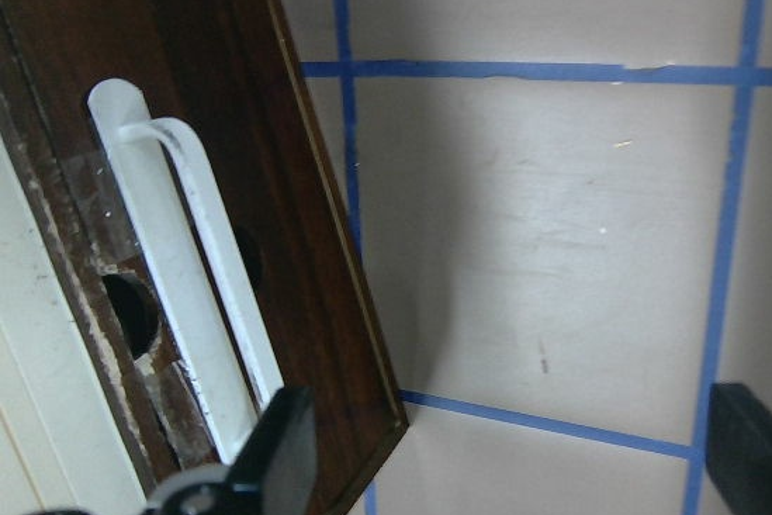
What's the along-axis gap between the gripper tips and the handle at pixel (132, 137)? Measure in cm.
14 centimetres.

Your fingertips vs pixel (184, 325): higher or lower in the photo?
Lower.

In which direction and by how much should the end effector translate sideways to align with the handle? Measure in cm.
Left by 16 centimetres.

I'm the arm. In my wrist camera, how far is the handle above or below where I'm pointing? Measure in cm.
Up by 6 centimetres.

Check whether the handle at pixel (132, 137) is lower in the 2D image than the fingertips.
No.

